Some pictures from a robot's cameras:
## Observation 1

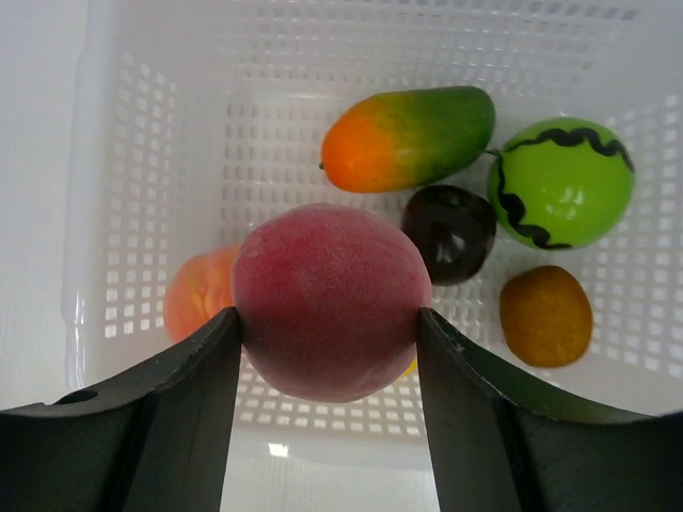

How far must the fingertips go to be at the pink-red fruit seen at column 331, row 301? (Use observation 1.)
2.2 centimeters
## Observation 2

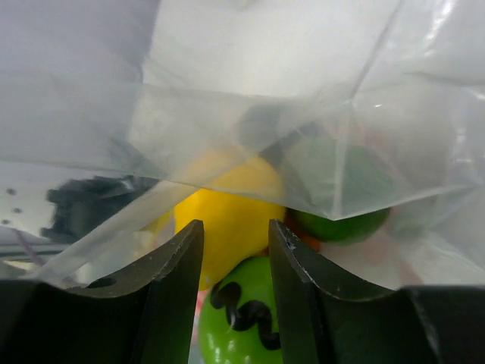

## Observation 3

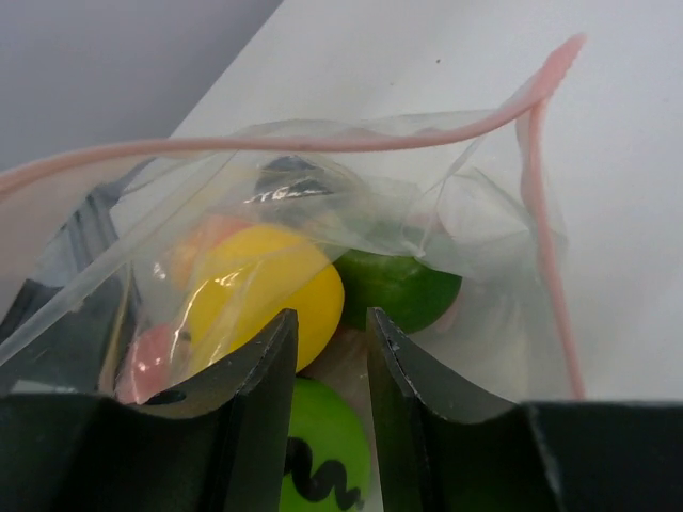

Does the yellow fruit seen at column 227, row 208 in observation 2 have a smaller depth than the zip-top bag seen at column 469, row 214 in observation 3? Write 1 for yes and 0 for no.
1
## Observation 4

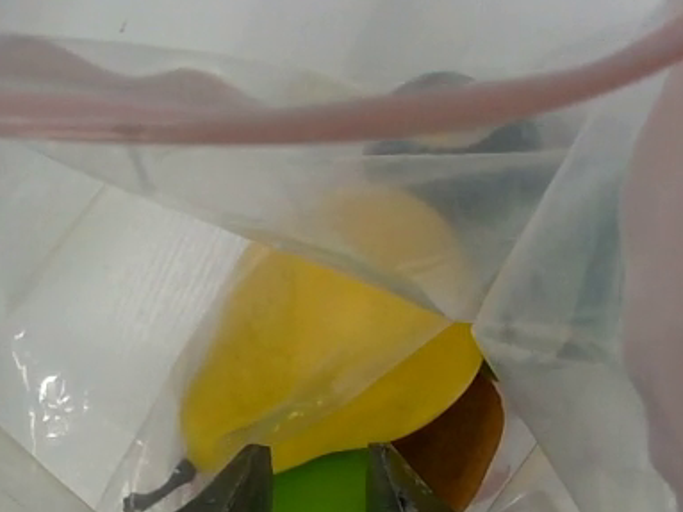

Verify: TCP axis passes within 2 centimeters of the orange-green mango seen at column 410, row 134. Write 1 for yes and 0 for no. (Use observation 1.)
0
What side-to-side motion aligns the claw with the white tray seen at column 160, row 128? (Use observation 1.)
Left 10.9 centimeters
